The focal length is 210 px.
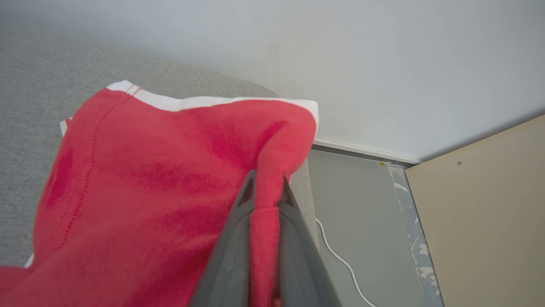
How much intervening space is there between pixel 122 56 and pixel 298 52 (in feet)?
0.923

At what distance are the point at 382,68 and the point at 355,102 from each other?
9.5 centimetres

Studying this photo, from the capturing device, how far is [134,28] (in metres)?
0.335

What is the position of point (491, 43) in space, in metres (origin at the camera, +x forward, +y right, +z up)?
(0.367, 0.410, 0.237)

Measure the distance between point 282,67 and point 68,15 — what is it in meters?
0.357

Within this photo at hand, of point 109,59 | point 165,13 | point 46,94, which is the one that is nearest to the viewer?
point 46,94

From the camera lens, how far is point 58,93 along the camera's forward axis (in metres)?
0.196

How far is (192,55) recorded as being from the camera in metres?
0.383

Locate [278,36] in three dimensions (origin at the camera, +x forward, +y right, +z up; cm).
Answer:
(36.1, 1.1, 23.1)

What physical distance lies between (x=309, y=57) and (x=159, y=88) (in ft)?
0.919

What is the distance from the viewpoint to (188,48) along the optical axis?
0.371m

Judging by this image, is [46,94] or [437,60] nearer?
[46,94]

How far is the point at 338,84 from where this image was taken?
45.8cm

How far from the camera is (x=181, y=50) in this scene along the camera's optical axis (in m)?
0.373

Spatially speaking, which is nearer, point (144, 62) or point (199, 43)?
point (144, 62)

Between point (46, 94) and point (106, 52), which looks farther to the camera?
point (106, 52)

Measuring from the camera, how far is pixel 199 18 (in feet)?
1.079

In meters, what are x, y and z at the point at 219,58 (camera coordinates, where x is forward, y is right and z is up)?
(0.392, -0.098, 0.209)

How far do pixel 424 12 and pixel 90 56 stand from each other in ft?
1.575

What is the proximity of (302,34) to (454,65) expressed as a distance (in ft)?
1.065

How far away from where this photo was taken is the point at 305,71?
42.6cm

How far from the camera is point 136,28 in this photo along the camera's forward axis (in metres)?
0.335

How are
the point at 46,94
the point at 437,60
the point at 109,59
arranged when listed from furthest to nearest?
the point at 437,60 → the point at 109,59 → the point at 46,94
